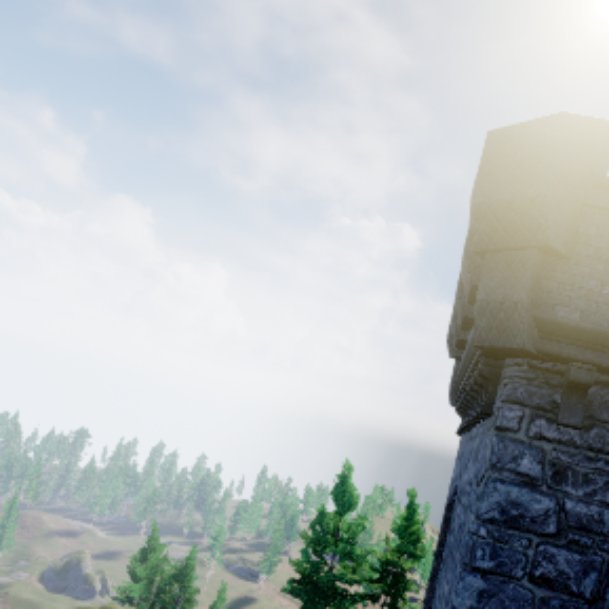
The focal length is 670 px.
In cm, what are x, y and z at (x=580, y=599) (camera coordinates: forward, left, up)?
(810, -357, -382)

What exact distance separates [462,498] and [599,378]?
162 inches

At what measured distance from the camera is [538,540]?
8.36 meters

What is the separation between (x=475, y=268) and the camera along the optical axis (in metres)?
11.2

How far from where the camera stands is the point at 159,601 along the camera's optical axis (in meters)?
60.4

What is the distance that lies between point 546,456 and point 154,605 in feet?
222

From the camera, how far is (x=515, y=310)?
339 inches

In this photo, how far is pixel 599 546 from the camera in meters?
8.21

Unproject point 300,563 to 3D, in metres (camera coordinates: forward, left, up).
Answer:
(36.06, 0.02, -14.07)

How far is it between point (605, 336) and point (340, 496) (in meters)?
28.4

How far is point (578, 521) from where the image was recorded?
8325 mm

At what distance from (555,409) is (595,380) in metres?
0.69

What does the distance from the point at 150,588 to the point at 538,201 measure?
208 ft

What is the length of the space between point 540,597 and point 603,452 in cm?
207

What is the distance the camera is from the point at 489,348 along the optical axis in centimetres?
900

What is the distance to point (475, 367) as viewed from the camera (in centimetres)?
1089

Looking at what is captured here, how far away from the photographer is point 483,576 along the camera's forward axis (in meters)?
8.44

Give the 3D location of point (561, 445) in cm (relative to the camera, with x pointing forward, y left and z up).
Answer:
(859, -348, -191)
